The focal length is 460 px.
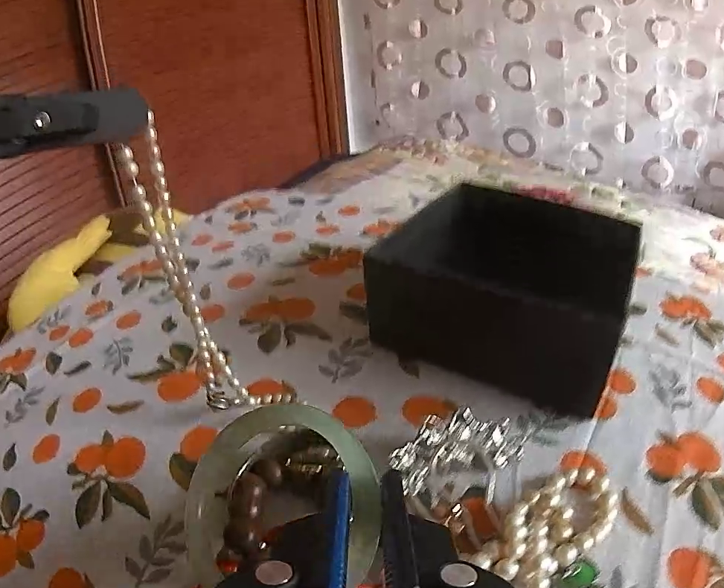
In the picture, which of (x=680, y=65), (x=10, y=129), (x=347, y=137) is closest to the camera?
(x=10, y=129)

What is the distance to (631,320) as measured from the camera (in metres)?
0.257

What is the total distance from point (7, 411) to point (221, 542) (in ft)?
0.687

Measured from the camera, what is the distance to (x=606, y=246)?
0.262 meters

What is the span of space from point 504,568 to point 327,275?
0.767 feet

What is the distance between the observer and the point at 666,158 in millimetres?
1624

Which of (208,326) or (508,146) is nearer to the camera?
(208,326)

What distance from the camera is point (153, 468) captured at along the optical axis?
0.189 m

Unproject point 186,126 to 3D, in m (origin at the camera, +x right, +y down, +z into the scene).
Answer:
(-0.393, -0.395, 0.945)

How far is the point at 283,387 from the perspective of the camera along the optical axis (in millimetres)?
230

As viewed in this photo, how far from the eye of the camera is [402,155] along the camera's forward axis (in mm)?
1354

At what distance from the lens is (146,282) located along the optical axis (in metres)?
0.348

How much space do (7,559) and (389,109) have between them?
2362 mm

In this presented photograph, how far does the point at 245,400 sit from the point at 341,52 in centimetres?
236.4

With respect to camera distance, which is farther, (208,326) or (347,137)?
(347,137)

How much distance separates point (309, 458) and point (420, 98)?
2.224m

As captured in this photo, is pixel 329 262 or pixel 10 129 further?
pixel 329 262

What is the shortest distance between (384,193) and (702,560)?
1.053 meters

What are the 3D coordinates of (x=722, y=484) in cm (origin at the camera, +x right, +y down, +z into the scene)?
(16.9, 7.9, 15.0)

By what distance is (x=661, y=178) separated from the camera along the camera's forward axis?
5.502ft

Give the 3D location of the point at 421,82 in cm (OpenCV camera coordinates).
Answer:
(28.2, -104.3, 206.8)

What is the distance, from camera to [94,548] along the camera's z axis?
0.496ft

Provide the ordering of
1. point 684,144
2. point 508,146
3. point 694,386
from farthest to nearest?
point 508,146
point 684,144
point 694,386
